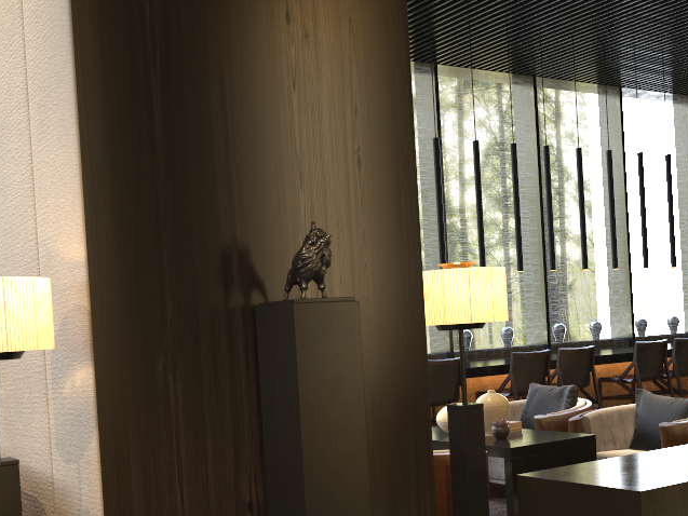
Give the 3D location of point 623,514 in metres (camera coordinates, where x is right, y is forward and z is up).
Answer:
(0.95, 3.21, -0.87)

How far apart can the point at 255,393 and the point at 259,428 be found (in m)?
0.11

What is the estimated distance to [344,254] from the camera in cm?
332

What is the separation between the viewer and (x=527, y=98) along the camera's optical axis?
11624 mm

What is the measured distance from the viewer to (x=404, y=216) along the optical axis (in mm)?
3490

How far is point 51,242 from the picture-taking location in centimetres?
316

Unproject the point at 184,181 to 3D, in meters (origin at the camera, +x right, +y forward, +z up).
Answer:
(-0.50, 3.01, 0.24)

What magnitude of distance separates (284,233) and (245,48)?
0.61 meters

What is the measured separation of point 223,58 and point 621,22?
7455 millimetres

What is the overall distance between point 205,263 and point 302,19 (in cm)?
92

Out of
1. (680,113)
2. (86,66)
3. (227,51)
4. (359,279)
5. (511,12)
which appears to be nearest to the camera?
(86,66)

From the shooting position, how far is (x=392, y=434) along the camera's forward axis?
3.37 metres

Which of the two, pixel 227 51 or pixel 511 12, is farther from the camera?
pixel 511 12

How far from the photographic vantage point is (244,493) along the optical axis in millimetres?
3017

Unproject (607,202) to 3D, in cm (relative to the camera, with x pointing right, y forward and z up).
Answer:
(337, 1253, 70)

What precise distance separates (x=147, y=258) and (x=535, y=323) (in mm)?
9084

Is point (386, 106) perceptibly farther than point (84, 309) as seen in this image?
Yes

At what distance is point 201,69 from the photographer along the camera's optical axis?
10.1ft

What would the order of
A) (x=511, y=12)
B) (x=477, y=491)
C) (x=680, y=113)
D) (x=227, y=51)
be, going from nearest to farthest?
1. (x=227, y=51)
2. (x=477, y=491)
3. (x=511, y=12)
4. (x=680, y=113)

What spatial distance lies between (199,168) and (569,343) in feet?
30.3

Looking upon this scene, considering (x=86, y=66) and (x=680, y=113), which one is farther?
(x=680, y=113)

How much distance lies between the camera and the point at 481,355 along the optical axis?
1081 centimetres

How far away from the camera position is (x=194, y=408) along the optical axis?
2949 mm
